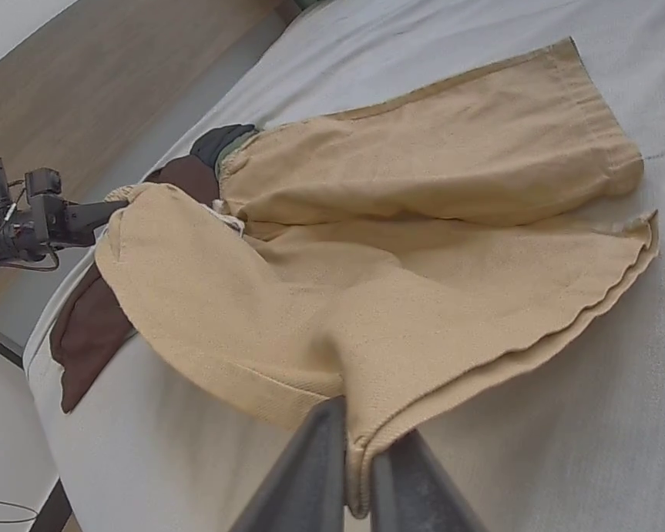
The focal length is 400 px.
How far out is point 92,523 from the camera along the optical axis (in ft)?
1.096

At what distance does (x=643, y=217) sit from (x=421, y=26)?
0.547 meters

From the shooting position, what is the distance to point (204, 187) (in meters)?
0.596

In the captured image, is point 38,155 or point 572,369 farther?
point 38,155

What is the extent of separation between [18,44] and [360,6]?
0.918 m

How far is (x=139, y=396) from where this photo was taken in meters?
0.417

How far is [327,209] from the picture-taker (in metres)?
0.355

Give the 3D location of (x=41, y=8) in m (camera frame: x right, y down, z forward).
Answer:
(-0.799, -0.648, 0.782)

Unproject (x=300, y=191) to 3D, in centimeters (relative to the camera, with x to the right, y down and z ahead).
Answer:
(-2.9, -6.8, 36.2)

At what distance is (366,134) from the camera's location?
0.423 meters

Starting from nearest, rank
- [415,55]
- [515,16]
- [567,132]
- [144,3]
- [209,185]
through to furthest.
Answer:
[567,132] < [515,16] < [415,55] < [209,185] < [144,3]

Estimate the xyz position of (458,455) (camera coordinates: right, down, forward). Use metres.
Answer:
(0.067, 0.105, 0.205)

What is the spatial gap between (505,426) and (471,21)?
1.786 feet

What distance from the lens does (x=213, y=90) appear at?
1.125m

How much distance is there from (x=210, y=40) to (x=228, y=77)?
0.434ft

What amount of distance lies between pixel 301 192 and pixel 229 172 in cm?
18.1

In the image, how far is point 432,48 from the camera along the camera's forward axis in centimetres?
51.0

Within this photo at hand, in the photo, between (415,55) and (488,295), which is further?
(415,55)

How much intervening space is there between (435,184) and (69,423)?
550mm

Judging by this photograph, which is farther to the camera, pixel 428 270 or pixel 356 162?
pixel 356 162

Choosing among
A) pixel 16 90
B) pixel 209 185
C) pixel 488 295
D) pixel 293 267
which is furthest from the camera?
pixel 16 90

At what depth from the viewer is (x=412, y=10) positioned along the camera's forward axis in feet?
2.172

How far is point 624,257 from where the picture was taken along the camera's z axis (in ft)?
0.610
